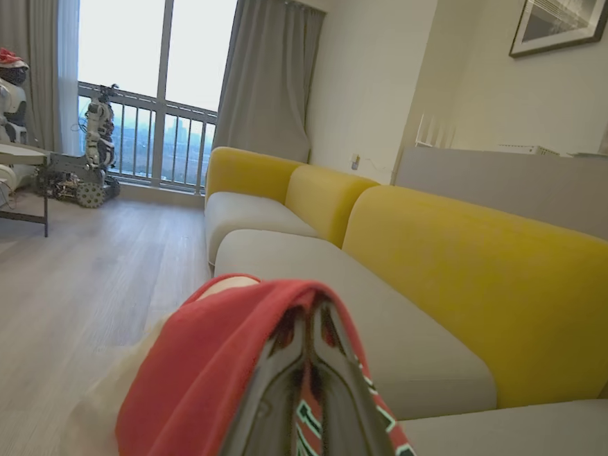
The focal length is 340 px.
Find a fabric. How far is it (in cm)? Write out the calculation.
Location: (276, 26)
Edges: (226, 70), (310, 84)
Size in pixels = √((310 − 226)² + (84 − 70)²) = 85 px
True size ≈ 82.2 cm
Depth = focal length × true size ÷ size in pixels = 340 × 82.2 ÷ 85 = 328.8 cm
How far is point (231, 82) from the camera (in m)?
3.23
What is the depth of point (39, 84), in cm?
274.0
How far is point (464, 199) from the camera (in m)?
1.36
